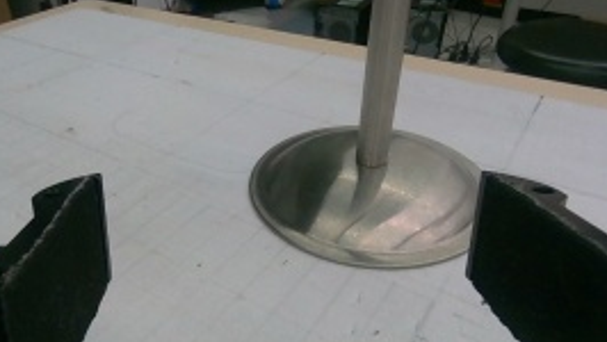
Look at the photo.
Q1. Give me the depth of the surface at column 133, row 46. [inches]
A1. About 21.0 inches.

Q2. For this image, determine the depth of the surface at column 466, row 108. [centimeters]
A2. About 41.0 centimeters.

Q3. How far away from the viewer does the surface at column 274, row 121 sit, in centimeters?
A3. About 38.6 centimeters.

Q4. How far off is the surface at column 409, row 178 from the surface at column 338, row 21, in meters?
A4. About 1.518 meters.

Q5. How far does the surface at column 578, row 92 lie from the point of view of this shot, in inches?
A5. About 17.3 inches.

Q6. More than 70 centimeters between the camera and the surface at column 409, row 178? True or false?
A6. False.

